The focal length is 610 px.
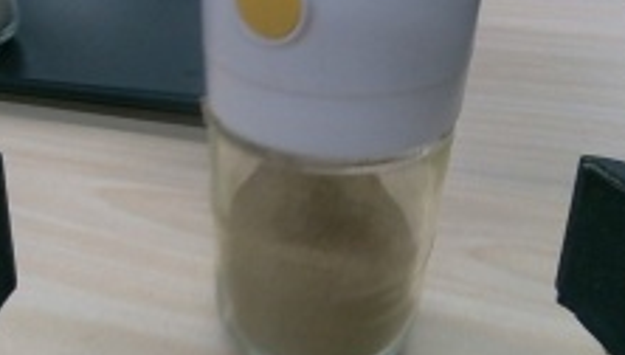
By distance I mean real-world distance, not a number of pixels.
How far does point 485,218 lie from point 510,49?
171mm

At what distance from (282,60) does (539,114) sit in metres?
0.232

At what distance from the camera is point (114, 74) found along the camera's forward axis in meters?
0.309

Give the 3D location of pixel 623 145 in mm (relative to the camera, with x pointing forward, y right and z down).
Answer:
(297, 139, -15)

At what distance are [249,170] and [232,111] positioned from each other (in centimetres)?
1.4

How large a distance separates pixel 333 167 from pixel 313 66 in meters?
0.024

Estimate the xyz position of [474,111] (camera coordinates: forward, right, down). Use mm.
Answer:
(317, 79, -34)

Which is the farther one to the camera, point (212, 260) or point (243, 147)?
point (212, 260)

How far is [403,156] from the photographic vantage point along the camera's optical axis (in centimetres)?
13.1

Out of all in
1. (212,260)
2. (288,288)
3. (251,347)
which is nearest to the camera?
(288,288)

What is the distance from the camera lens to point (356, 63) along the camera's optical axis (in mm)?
115

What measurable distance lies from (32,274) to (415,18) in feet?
0.531

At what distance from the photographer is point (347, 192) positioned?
0.134 metres

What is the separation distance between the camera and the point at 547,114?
31.7 cm

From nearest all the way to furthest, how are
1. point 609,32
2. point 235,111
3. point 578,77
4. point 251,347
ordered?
1. point 235,111
2. point 251,347
3. point 578,77
4. point 609,32

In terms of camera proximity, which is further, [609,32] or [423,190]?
[609,32]

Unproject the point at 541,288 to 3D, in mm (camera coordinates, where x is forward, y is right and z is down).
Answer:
(219, 75, 36)

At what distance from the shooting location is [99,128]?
28.6 centimetres

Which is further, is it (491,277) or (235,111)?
(491,277)

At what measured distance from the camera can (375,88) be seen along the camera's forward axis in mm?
118

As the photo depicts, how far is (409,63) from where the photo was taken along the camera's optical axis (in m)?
0.117

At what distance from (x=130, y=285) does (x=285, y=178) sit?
0.323 ft

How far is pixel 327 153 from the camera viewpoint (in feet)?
0.416
